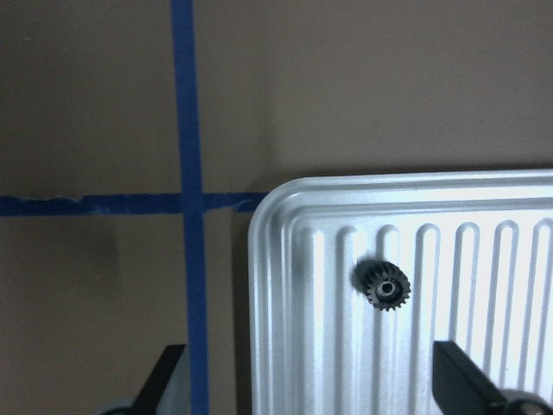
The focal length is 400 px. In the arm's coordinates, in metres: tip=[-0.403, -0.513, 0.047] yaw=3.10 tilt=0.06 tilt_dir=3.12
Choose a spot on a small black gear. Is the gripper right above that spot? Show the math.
Small black gear: at (386, 287)
Where the gripper would land: (298, 316)
Gap right in the picture ≈ 0.043 m
Gap up in the picture ≈ 0.015 m
Picture right, in the arm's axes = (cos(yaw), sin(yaw)) = (cos(3.10), sin(3.10)) = (-0.999, 0.042)
Picture up, in the arm's axes = (-sin(yaw), cos(yaw)) = (-0.042, -0.999)
Move = gap right · picture right + gap up · picture up = 0.043 · (-0.999, 0.042) + 0.015 · (-0.042, -0.999) = (-0.044, -0.013) m
Target = tip + move = (-0.403, -0.513) + (-0.044, -0.013) = (-0.447, -0.526) m
Distance to move = √((-0.044)² + (-0.013)²) = 0.046 m
Lined up (within 0.02 m)? 0.046 ≥ 0.02, so no
